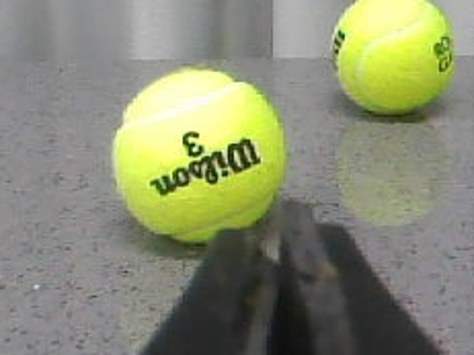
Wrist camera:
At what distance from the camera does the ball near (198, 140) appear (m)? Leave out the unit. 0.372
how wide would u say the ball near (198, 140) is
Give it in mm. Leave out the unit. 66
